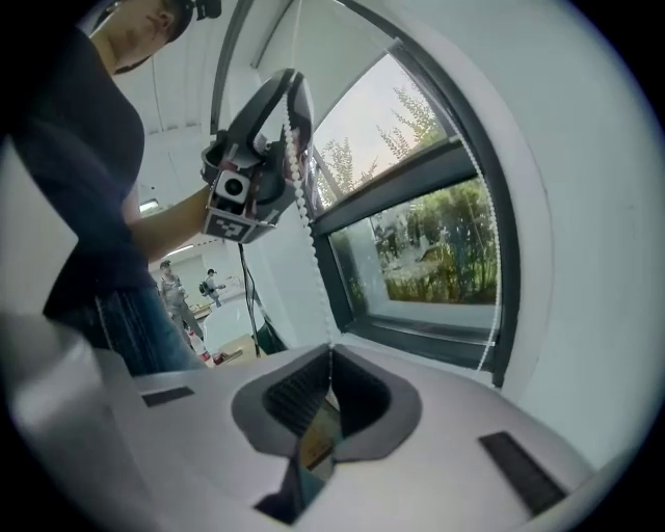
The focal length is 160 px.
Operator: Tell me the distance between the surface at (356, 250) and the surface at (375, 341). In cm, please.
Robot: 51.0 cm
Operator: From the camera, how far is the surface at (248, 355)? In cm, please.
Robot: That's 72.0 cm.
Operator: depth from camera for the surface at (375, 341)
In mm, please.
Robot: I'd say 694 mm.
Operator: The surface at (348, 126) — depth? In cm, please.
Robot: Estimated at 59.7 cm.
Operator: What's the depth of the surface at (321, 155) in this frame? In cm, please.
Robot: The surface at (321, 155) sits about 79.8 cm away.
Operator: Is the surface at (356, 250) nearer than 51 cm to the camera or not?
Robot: Nope
